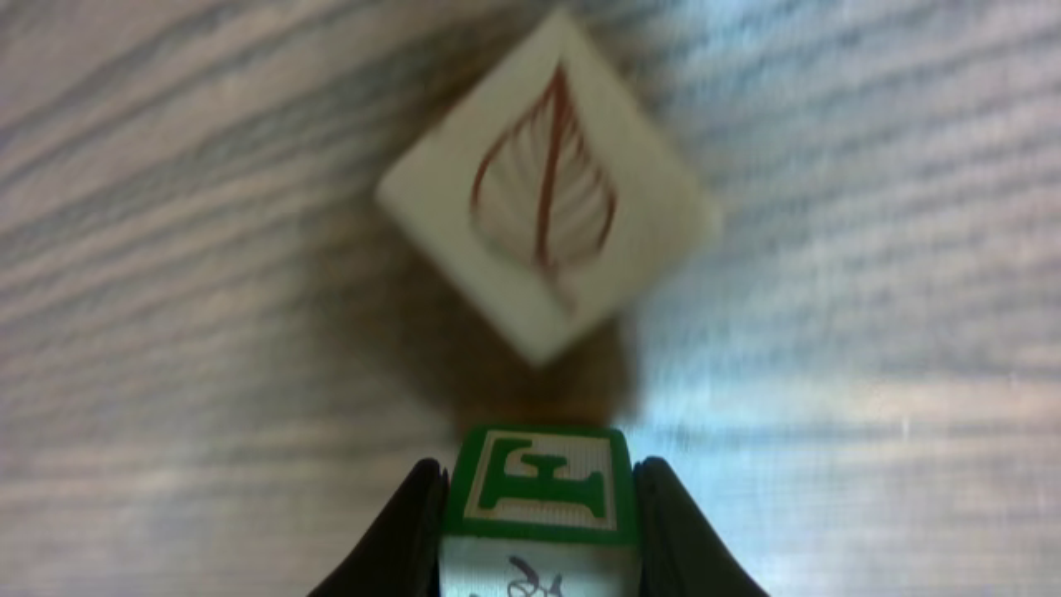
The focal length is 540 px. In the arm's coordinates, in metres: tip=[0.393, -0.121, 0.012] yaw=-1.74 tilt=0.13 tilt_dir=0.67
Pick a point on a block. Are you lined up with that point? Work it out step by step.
Block: at (539, 523)
Where the gripper would land: (527, 490)
Gap right in the image ≈ 0.004 m
Gap up in the image ≈ 0.008 m, ignoring height (the point only appears below the landing spot because of the viewpoint)
Image right, in the arm's axes = (cos(yaw), sin(yaw)) = (cos(-1.74), sin(-1.74)) = (-0.168, -0.986)
Image up, in the arm's axes = (-sin(yaw), cos(yaw)) = (0.986, -0.168)
Move = gap right × image right + gap up × image up = 0.004 × (-0.168, -0.986) + 0.008 × (0.986, -0.168) = (0.007, -0.005) m
Target = tip + move = (0.393, -0.121) + (0.007, -0.005) = (0.400, -0.126) m
Distance to move = √(0.007² + (-0.005)²) = 0.009 m
Lined up (within 0.02 m)? 0.009 < 0.02, so yes
